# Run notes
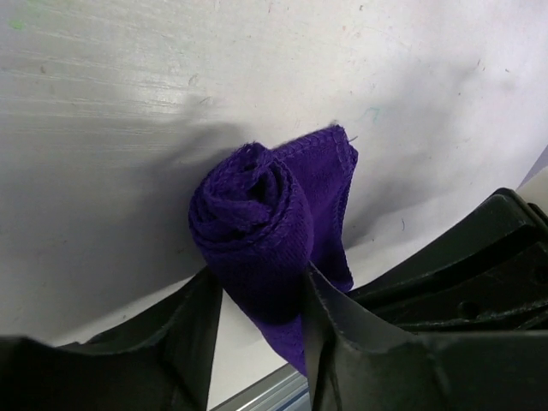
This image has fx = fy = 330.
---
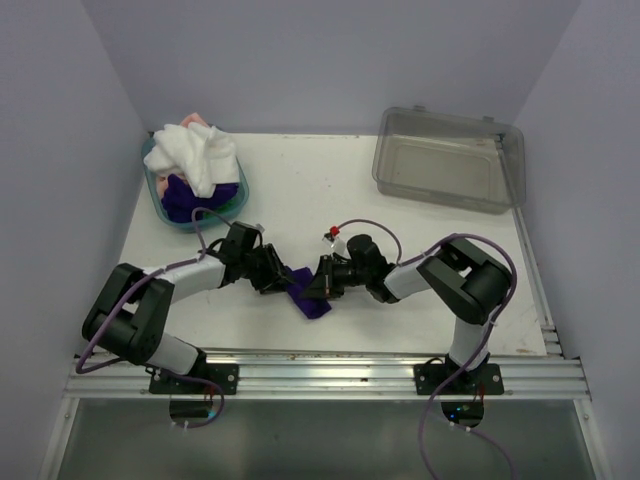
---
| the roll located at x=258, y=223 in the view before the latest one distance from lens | 4.5 inches |
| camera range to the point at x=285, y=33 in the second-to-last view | 4.4 inches |
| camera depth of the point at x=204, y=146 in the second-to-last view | 4.5 inches |
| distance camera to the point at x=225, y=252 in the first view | 4.5 inches |
